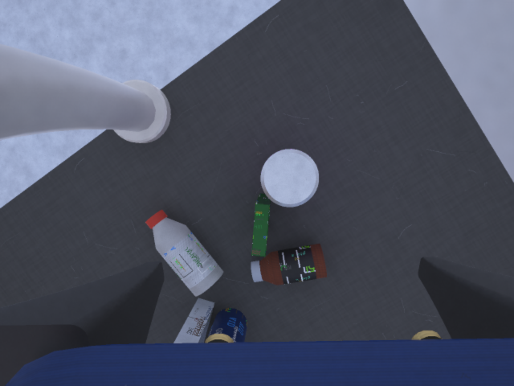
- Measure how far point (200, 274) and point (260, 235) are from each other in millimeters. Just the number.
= 123
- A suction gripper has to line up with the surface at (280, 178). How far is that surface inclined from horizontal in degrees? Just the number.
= 0
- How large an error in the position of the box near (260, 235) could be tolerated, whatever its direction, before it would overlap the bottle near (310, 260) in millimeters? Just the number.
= 19
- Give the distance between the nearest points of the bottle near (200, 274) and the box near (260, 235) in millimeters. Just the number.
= 70
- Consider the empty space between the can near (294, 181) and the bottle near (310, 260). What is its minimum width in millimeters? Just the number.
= 77
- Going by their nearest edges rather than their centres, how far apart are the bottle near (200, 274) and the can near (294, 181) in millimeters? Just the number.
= 132
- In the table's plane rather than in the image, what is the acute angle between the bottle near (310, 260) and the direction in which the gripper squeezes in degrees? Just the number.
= 10
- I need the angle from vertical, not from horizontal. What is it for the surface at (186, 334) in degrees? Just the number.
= 0
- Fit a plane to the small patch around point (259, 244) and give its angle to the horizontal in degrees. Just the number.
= 0
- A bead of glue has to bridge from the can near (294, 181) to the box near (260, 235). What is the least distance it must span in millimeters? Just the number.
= 7
